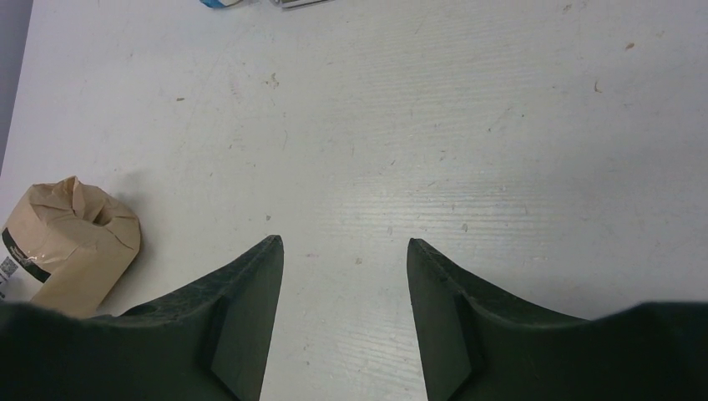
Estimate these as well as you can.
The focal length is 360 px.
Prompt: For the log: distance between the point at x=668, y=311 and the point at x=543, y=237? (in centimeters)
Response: approximately 20.5 centimetres

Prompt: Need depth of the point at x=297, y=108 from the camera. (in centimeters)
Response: approximately 31.7 centimetres

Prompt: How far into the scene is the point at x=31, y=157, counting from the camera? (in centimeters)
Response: approximately 52.2 centimetres

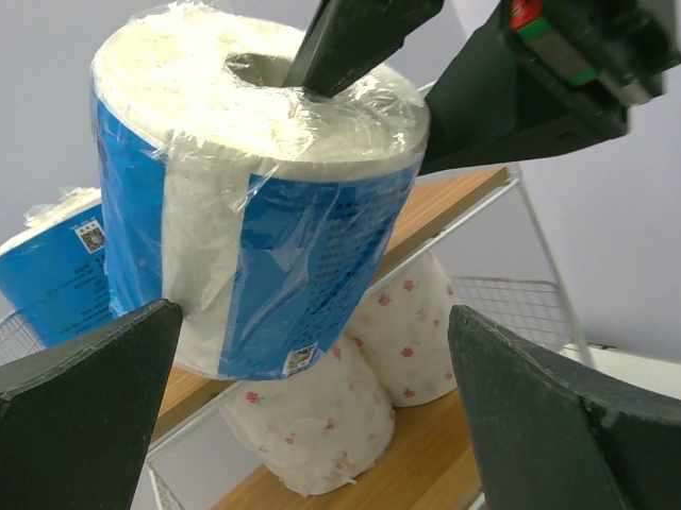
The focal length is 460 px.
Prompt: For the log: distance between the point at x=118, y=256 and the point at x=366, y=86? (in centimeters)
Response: approximately 9.8 centimetres

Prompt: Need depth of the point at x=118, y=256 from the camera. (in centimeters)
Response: approximately 14.6 centimetres

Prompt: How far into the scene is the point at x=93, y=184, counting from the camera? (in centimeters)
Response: approximately 43.8 centimetres

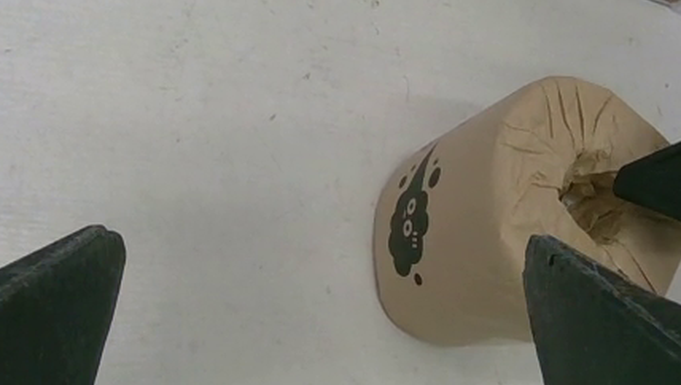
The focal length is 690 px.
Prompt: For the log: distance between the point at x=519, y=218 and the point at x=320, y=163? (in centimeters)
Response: approximately 12.7 centimetres

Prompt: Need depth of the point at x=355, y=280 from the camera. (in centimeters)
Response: approximately 35.0 centimetres

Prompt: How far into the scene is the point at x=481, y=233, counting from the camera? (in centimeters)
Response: approximately 26.8 centimetres

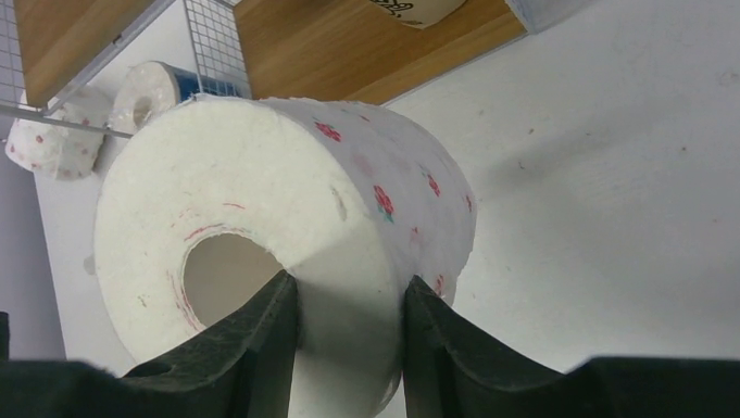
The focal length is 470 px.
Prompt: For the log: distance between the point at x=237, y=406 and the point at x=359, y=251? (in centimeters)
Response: approximately 5.9 centimetres

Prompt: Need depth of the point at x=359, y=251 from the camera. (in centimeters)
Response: approximately 12.2 centimetres

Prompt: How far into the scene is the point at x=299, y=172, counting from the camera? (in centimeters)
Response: approximately 12.4 centimetres

